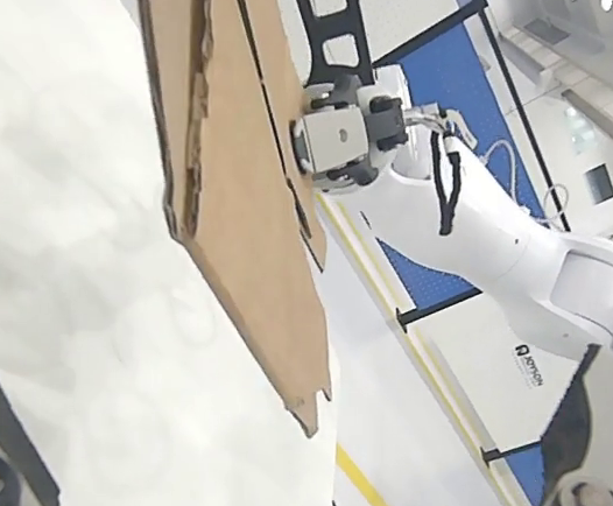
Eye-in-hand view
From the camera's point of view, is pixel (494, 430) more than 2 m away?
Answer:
yes
